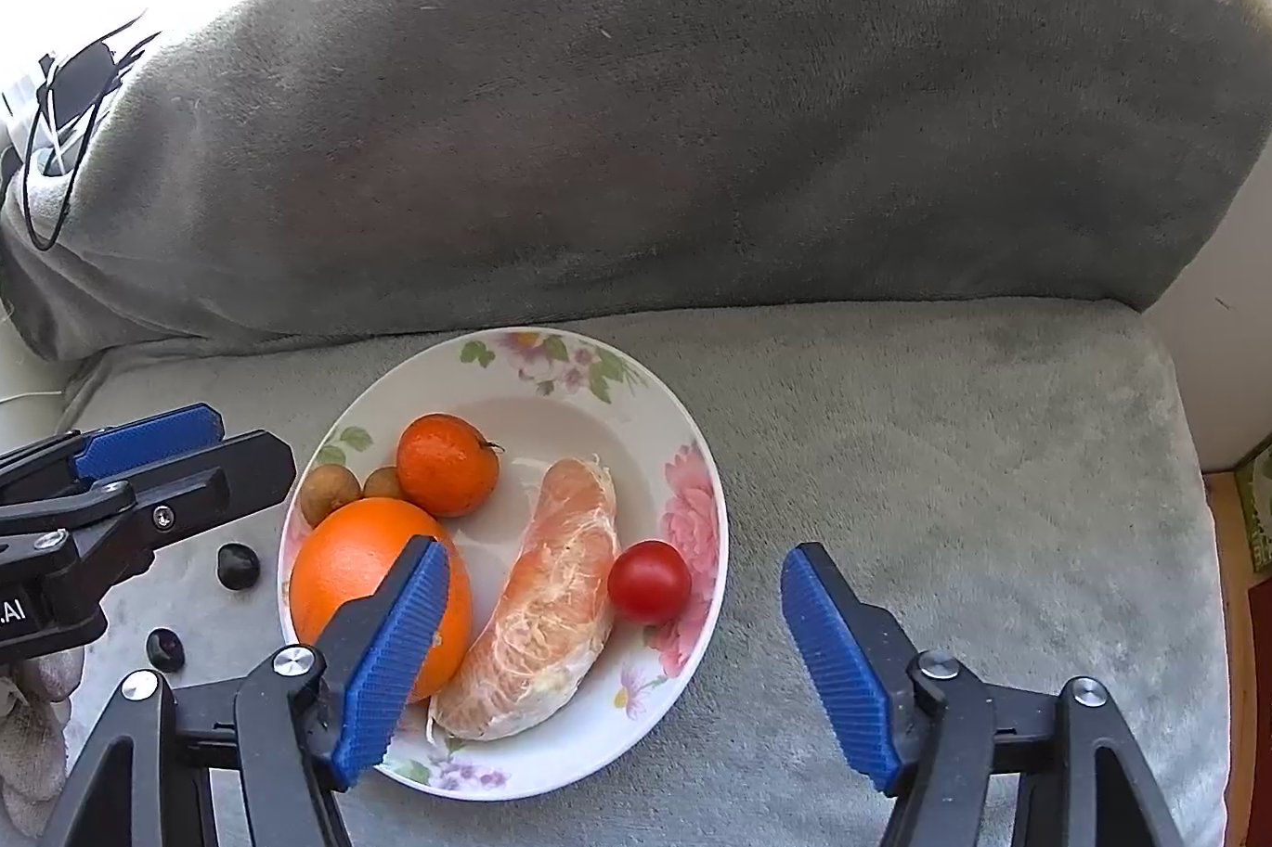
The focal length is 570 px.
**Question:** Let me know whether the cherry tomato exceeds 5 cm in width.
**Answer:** no

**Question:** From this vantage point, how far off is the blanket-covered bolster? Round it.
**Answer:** 14 cm

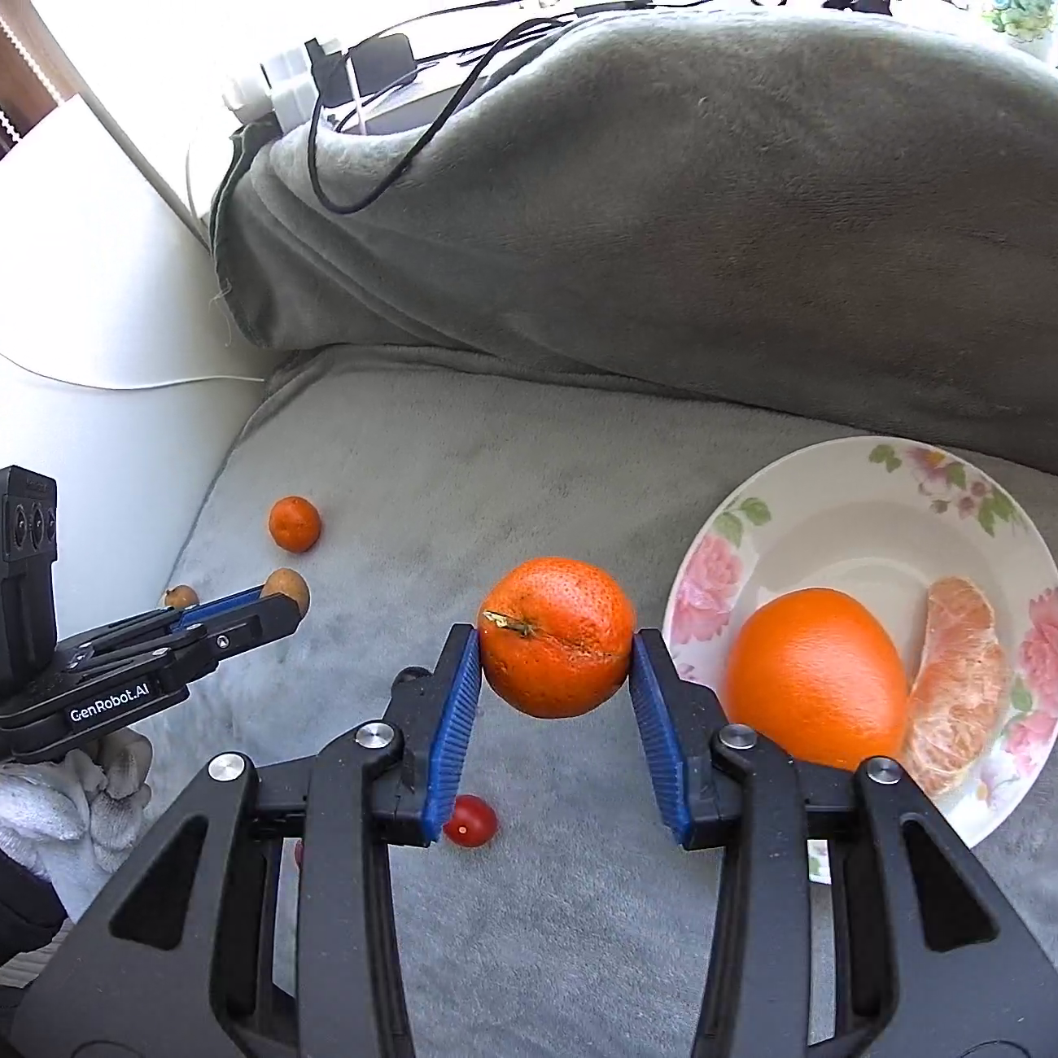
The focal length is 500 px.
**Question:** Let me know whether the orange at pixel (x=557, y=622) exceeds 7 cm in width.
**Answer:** no

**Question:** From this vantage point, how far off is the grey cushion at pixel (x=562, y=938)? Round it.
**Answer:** 16 cm

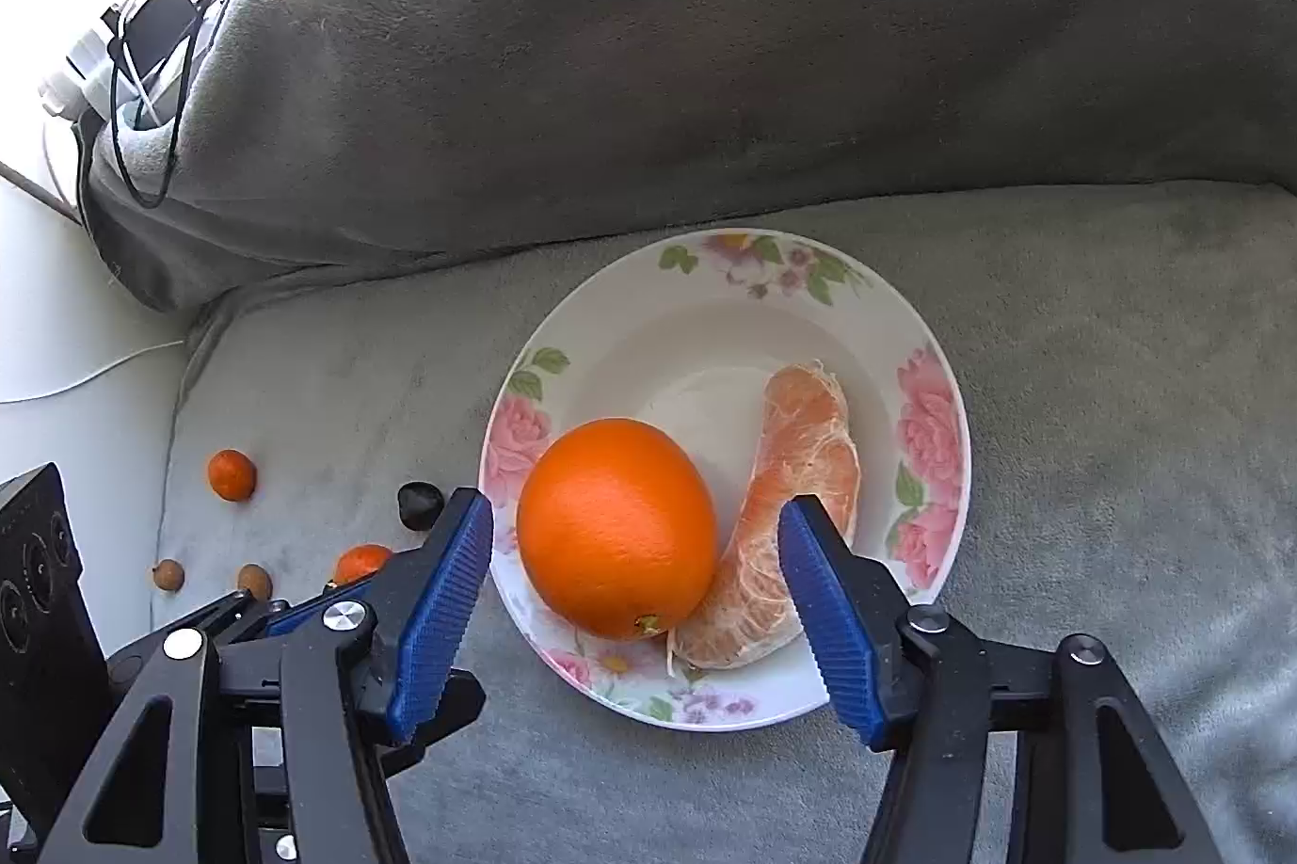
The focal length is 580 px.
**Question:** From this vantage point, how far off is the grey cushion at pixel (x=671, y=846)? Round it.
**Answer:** 16 cm

